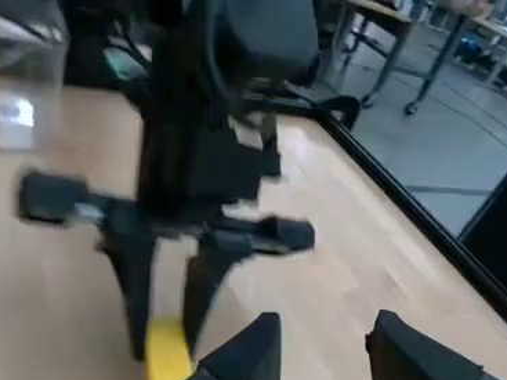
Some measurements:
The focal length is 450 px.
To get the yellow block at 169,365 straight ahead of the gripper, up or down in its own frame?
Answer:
down
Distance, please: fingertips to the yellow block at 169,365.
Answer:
0.178 meters
